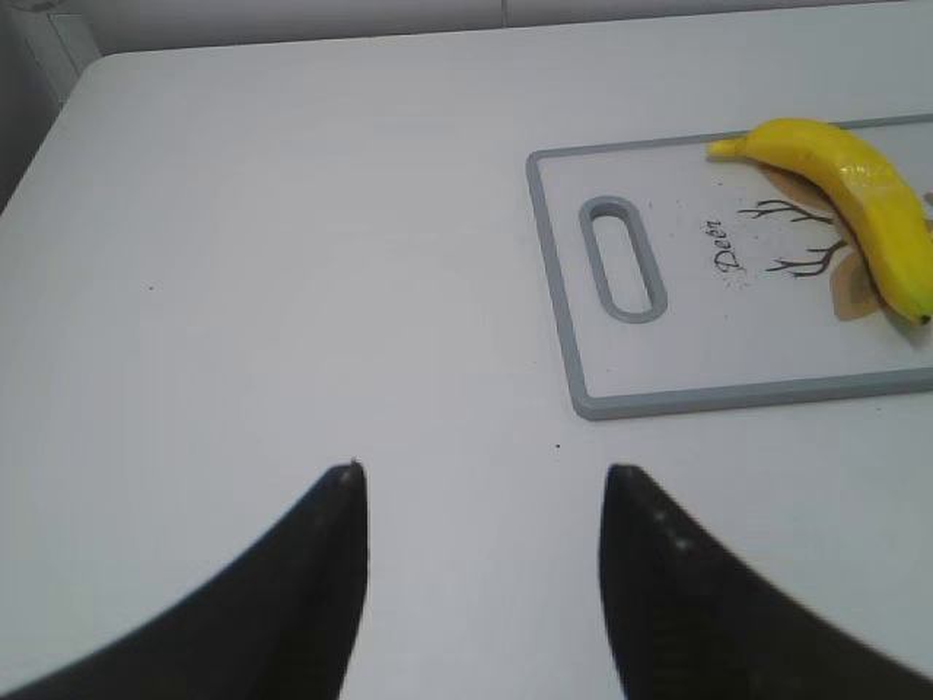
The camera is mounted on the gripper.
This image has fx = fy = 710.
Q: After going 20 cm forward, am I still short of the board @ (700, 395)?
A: yes
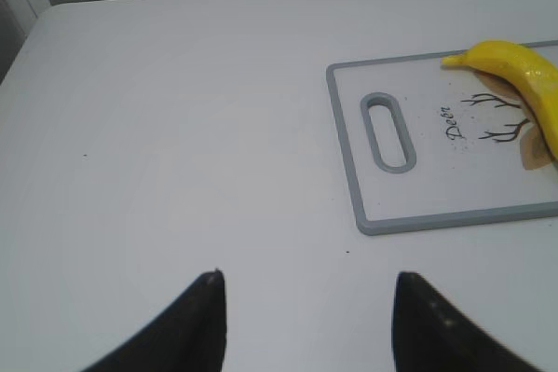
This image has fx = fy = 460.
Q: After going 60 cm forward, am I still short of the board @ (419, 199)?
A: no
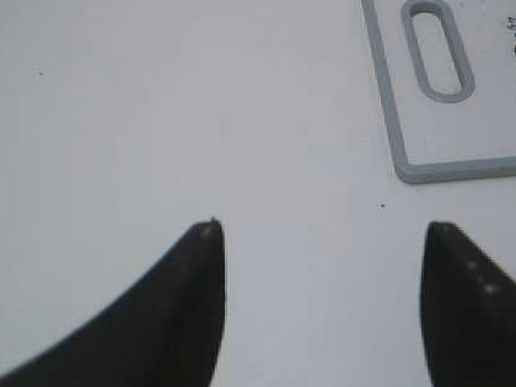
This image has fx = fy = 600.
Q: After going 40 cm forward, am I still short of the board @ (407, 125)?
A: no
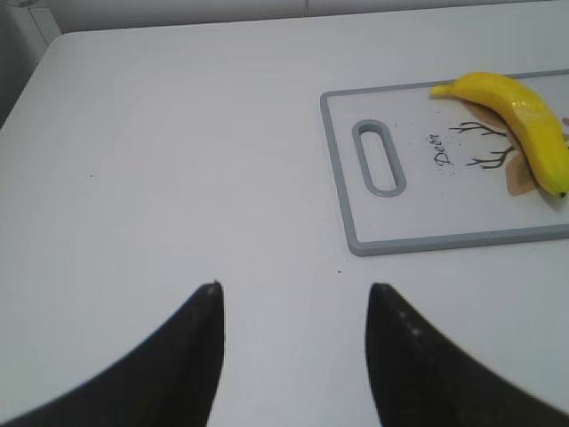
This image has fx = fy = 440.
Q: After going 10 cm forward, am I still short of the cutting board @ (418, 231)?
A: yes
